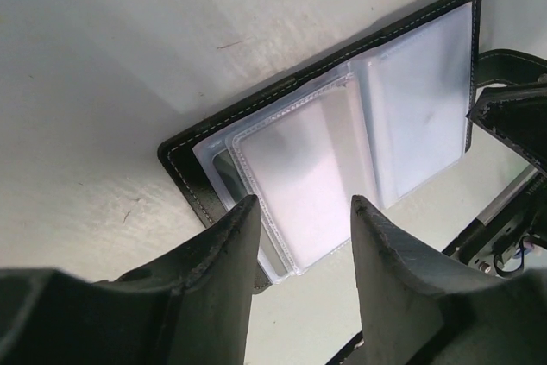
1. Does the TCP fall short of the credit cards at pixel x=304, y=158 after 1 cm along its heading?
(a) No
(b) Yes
b
